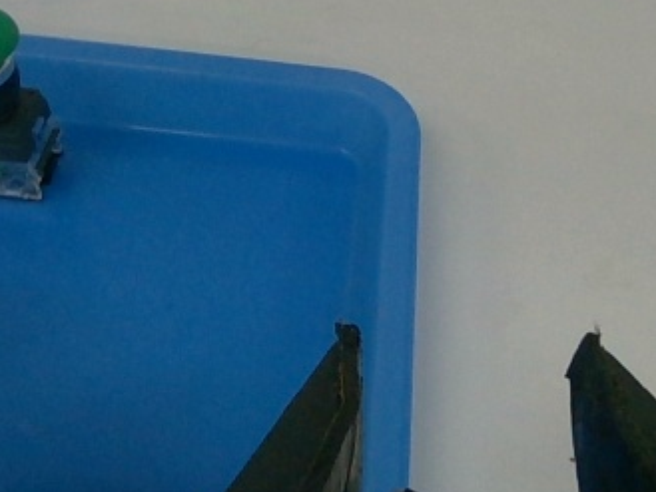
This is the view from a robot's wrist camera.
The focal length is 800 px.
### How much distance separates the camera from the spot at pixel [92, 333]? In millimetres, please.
Around 297mm

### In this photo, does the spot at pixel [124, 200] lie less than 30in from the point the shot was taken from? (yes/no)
Yes

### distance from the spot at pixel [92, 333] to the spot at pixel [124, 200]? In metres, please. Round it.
Around 0.06m

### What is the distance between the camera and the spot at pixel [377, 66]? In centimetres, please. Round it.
Around 40cm

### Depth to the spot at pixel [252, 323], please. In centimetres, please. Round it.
Around 30cm

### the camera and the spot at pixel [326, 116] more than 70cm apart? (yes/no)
No

